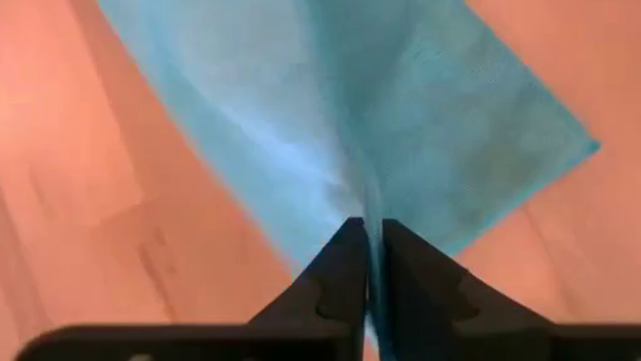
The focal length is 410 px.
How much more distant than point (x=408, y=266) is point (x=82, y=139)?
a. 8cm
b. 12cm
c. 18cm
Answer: c
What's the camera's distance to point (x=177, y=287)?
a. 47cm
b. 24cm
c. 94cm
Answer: b
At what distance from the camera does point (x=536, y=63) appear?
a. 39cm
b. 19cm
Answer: b
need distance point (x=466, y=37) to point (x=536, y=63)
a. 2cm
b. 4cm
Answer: b
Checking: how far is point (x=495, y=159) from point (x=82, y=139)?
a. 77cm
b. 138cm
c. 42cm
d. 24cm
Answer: d
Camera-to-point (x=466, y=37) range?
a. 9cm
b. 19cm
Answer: b
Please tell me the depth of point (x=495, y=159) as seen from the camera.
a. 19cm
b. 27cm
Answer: a
